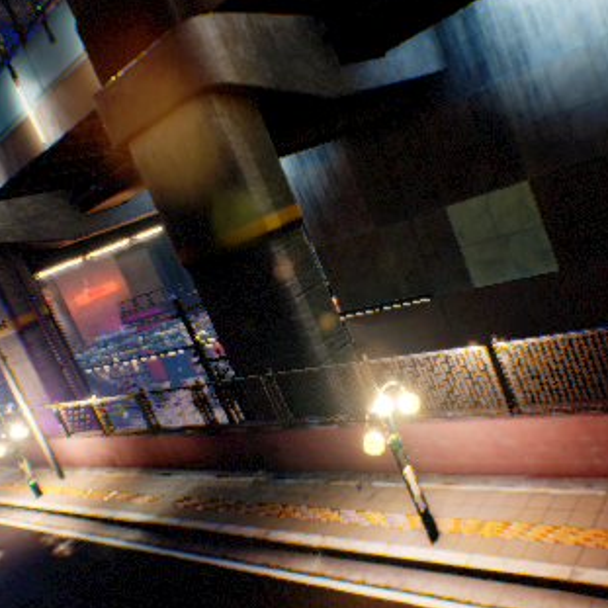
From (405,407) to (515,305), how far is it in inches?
535

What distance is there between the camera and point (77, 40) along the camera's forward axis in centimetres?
1569

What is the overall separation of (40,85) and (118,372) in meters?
41.9

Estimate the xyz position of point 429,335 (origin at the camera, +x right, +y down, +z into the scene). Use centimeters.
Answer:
(472, 119, 2360)

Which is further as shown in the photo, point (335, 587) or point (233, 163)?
point (233, 163)

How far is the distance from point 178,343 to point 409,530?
48.2 m

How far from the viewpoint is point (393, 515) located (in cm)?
1005

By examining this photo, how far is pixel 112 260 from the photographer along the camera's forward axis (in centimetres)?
6070

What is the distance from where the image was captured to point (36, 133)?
18.6m

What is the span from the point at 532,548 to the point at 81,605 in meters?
8.52

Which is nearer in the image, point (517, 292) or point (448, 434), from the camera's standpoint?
point (448, 434)

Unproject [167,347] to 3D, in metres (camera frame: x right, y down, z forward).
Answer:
(-11.92, 3.75, 54.49)

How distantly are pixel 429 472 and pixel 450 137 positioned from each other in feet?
41.6

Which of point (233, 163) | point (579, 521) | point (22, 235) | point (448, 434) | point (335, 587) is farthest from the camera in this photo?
point (22, 235)

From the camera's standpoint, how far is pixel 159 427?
16162mm

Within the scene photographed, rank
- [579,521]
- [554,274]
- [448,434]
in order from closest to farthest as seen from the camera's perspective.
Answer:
[579,521], [448,434], [554,274]

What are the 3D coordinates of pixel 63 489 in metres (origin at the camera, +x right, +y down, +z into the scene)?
(-7.10, 5.48, 18.55)

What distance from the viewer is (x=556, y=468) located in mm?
9124

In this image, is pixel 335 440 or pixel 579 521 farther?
pixel 335 440

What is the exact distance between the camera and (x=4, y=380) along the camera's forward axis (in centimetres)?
5701

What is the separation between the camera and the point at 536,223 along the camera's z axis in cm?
1940

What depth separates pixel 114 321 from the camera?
5978 cm

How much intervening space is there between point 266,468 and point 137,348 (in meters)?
24.7
